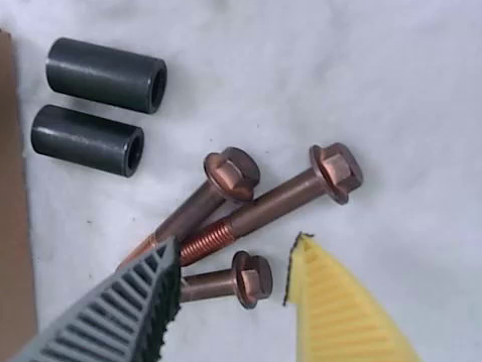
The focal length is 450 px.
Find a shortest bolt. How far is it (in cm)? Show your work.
Pixel: (247, 280)
Opposite edges: (198, 275), (272, 283)
Apparent span = sqrt((272 - 198)^2 + (283 - 275)^2) = 74 px
Real span: about 3.1 cm
Distance from the camera = focal length * real span / apparent span = 450 * 3.1 / 74 = 18.9 cm
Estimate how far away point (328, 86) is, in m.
0.15
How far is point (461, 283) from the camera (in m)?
0.17
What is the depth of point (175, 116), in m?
0.17
